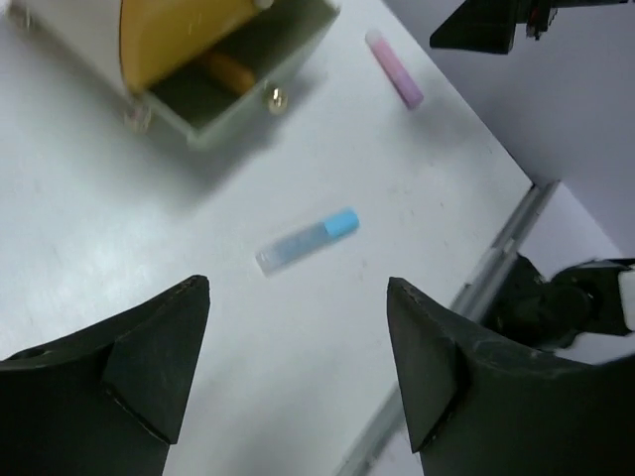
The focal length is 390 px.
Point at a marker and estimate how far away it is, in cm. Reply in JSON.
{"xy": [308, 241], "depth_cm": 37.9}
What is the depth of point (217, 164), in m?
0.376
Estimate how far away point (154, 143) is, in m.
0.355
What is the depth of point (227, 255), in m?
0.352
